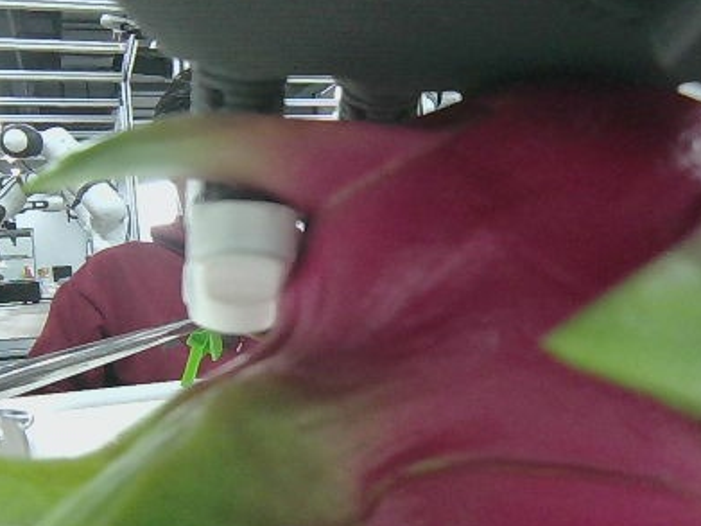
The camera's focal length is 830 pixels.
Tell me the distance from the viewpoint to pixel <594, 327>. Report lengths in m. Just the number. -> 0.095
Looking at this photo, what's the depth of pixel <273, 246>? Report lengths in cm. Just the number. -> 10.8
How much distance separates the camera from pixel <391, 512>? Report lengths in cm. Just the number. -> 10.5
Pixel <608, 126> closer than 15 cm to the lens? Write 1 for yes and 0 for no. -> 1
